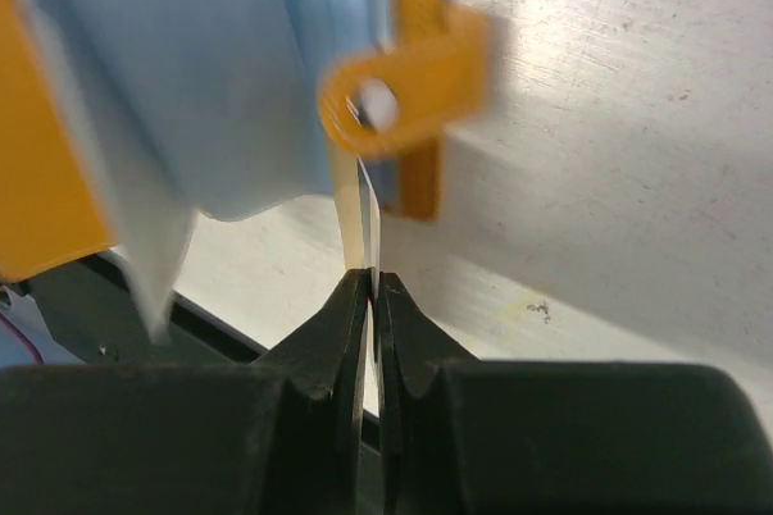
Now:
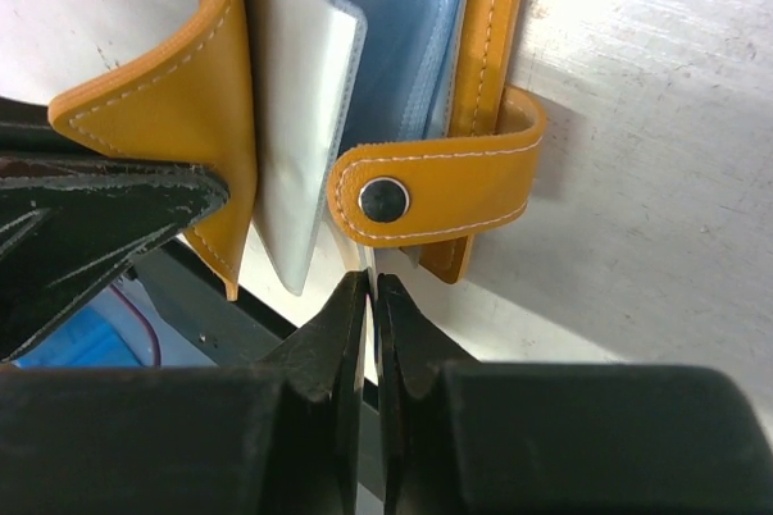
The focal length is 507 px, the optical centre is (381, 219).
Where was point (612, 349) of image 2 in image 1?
[491, 258]
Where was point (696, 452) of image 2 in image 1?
on the gripper
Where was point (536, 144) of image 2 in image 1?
moved
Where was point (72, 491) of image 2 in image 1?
on the gripper
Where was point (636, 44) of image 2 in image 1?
out of view
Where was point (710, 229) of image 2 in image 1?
[550, 127]
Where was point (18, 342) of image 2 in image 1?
out of view
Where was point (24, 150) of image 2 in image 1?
moved
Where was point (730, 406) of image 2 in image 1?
on the gripper
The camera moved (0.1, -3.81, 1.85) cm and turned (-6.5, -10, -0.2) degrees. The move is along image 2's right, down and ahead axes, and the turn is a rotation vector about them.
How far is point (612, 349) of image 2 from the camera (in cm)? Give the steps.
Match in image 1: (491, 258)
Lens distortion: small
With the camera's turn undone = (491, 258) rotated by (6.5, 10, 0.2) degrees = (588, 201)
Parallax in y = 201 − 349 = -148 px
Pixels from centre = 201 − 219 = -18 px
Depth = (focal length × move down − pixels from centre × move ahead) / parallax = (507 × (-3.81) − (-18) × 1.85) / (-148) = (-1931.67 − (-33.3)) / (-148) = -1898.37 / (-148) = 12.8 cm
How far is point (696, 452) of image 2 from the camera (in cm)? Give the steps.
Match in image 1: it moves with the camera, so can't triangulate
Depth by eye ≈ 3.0 cm
